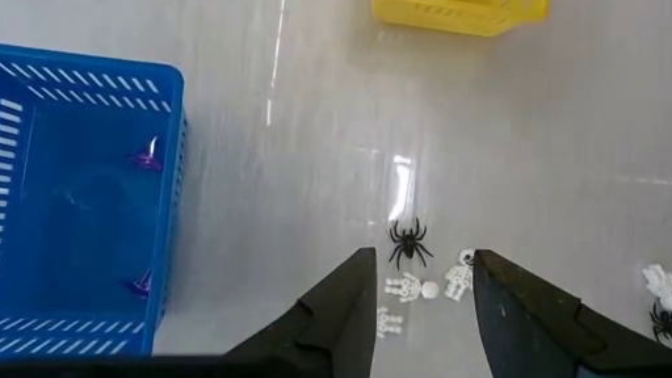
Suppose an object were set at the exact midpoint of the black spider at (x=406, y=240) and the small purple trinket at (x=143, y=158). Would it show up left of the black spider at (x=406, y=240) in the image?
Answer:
yes
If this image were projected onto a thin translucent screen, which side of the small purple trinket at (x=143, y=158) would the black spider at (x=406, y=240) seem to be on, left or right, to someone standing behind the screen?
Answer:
left
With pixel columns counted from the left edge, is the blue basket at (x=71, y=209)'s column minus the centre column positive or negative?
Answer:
negative
